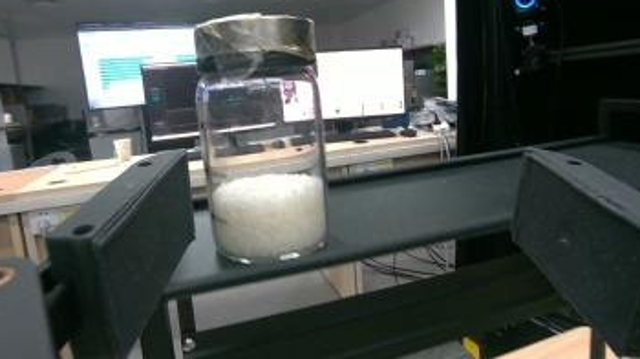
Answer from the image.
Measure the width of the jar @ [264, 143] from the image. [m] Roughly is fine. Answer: 0.05 m.
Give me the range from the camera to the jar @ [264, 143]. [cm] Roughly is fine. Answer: 16 cm.
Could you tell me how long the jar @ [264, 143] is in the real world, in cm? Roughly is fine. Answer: 10 cm.
